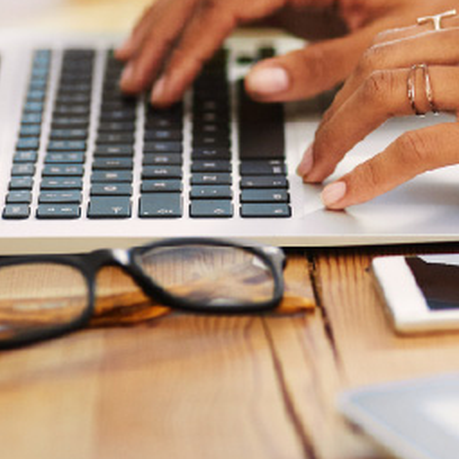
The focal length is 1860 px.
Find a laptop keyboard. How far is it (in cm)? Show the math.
Location: (143, 146)
Edge pixels: (20, 135), (283, 161)
Span in the image = sqrt((283 - 20)^2 + (161 - 135)^2) = 264 px
True span ≈ 10.6 cm
Distance from the camera = focal length * true span / span in the image = 1860 * 10.6 / 264 = 74.7 cm
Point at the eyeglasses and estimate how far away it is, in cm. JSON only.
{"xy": [74, 290], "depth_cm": 63.3}
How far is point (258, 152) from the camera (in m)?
0.744
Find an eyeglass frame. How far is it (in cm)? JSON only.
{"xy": [90, 267], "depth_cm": 63.0}
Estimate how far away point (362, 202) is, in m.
0.690
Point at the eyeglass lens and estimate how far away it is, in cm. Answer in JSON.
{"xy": [20, 299], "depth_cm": 63.2}
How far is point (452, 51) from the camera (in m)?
0.707
